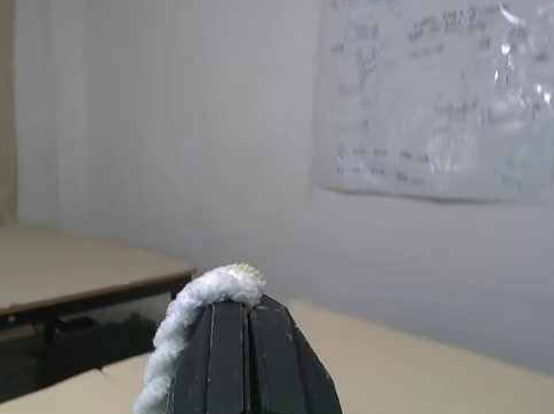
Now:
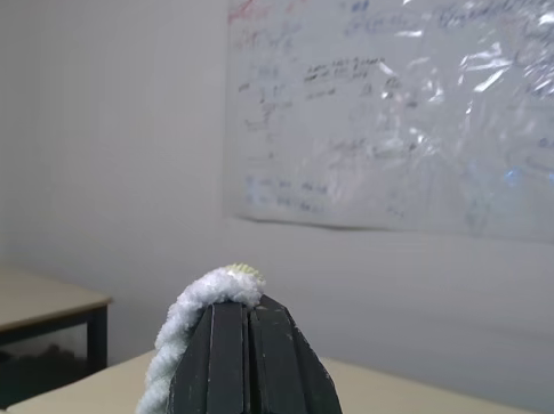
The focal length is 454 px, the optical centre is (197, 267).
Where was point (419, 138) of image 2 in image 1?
[547, 97]
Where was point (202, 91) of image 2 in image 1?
[293, 55]
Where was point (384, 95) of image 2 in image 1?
[505, 48]
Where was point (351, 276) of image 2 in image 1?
[452, 253]
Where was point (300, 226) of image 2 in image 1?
[396, 198]
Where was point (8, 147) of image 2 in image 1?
[96, 120]
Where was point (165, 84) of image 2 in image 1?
[253, 50]
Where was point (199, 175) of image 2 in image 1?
[286, 144]
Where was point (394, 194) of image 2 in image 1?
[510, 162]
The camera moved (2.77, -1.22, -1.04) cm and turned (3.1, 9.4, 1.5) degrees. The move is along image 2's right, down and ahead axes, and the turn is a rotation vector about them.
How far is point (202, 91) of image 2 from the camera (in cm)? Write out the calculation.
Match in image 1: (293, 55)
Lens distortion: small
With the camera's turn undone = (293, 55) rotated by (-3.1, -9.4, -1.5) degrees = (211, 87)
Disparity in x = 211 - 202 = 9 px, too small to triangulate
Depth ≈ 142.4 cm
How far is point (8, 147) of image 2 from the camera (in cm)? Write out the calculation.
Match in image 1: (96, 120)
Lens distortion: small
With the camera's turn undone = (96, 120) rotated by (-3.1, -9.4, -1.5) degrees = (13, 144)
Disparity in x = 13 - 8 = 5 px, too small to triangulate
Depth ≈ 206.5 cm
